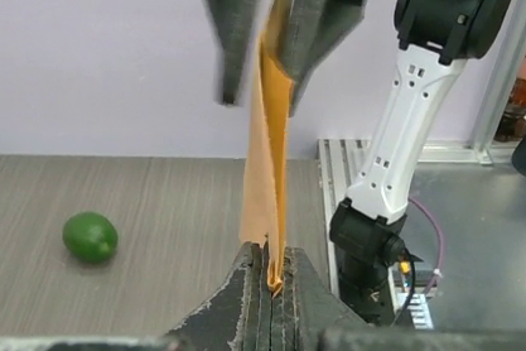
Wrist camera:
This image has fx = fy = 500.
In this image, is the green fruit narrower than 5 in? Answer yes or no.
Yes

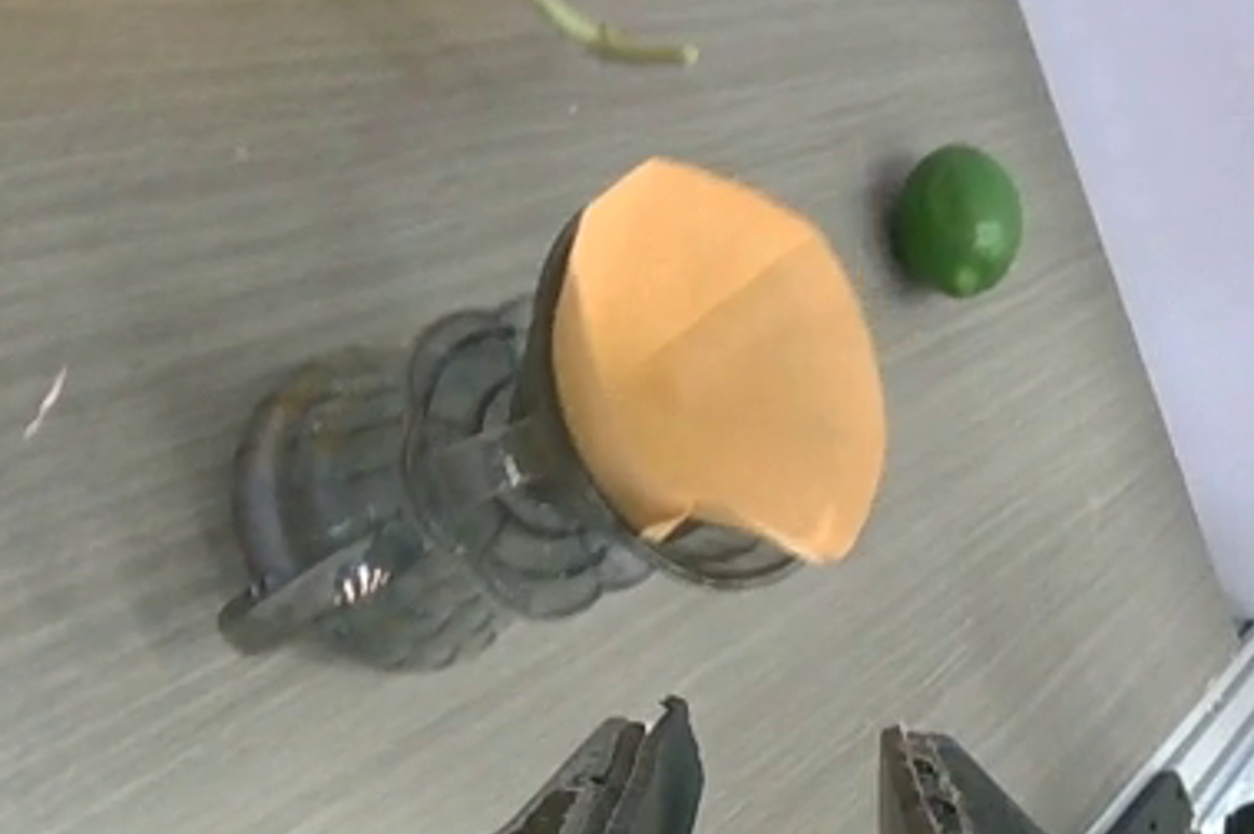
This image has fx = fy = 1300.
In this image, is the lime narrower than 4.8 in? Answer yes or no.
Yes

